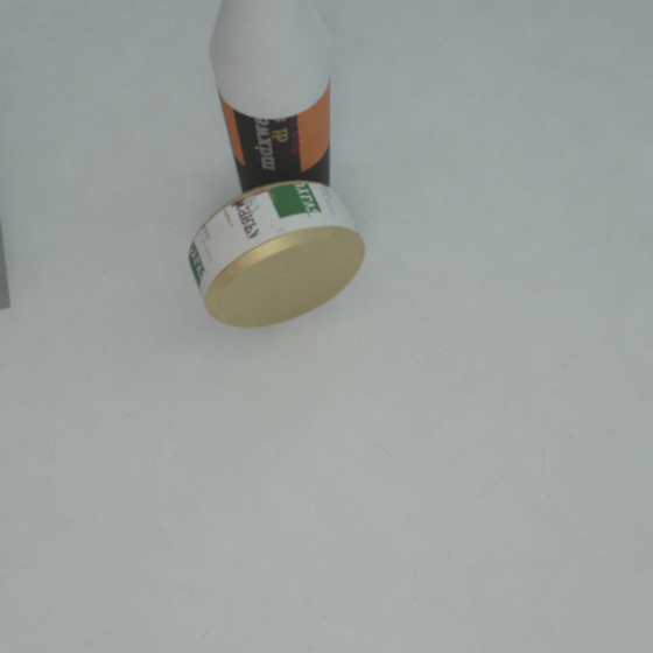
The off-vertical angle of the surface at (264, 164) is 0°.
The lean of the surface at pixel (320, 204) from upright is 56°.
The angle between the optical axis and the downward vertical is 22°.
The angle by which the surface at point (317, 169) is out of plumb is 0°.
